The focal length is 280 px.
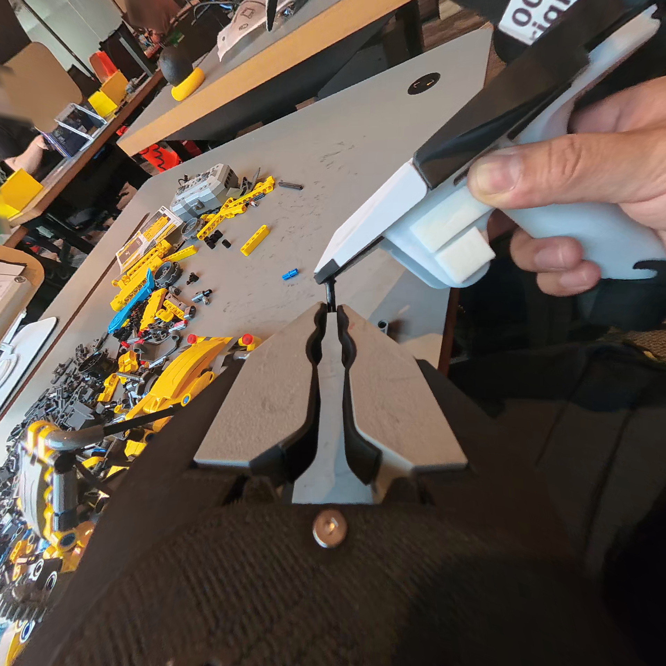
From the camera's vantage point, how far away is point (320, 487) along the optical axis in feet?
0.518

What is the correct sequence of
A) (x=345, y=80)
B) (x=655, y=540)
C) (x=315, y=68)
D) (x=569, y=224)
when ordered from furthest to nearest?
(x=345, y=80) → (x=315, y=68) → (x=655, y=540) → (x=569, y=224)

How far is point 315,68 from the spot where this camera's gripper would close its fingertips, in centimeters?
45.8

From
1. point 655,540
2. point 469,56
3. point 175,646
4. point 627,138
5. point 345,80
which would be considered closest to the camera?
point 175,646

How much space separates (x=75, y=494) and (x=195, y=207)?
0.376 m

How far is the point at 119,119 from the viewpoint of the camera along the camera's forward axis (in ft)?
4.902

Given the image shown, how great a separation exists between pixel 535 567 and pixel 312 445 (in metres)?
0.050

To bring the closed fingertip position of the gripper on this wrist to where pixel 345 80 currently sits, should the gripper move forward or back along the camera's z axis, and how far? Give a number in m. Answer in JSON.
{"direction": "forward", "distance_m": 0.288}

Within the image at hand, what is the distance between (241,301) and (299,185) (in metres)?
0.163

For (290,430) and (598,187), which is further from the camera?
(598,187)

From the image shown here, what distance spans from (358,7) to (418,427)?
0.477 m

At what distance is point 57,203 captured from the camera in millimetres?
1396

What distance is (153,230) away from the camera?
0.494 meters

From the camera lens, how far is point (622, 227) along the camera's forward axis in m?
0.120

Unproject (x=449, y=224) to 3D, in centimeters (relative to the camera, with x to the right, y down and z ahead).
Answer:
(5.0, -4.7, 12.1)

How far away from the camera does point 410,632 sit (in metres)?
0.039

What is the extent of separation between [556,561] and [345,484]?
0.116 metres

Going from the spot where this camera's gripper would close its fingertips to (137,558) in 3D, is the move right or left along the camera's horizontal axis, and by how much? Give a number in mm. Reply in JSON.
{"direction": "left", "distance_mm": 32}

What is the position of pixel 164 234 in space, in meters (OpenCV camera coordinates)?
(-0.268, -0.157, 0.446)

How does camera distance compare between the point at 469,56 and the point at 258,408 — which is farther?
the point at 469,56

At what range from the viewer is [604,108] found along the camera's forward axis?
11.7 centimetres

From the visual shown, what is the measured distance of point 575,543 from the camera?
0.539ft

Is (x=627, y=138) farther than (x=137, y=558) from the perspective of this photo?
Yes

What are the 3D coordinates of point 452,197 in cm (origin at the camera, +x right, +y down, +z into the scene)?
(5.1, -5.8, 11.9)

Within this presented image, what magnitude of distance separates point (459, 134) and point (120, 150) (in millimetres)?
2155

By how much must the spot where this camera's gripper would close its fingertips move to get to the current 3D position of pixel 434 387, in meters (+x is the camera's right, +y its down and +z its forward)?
(0.031, 0.031, -0.068)

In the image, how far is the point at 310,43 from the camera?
0.369m
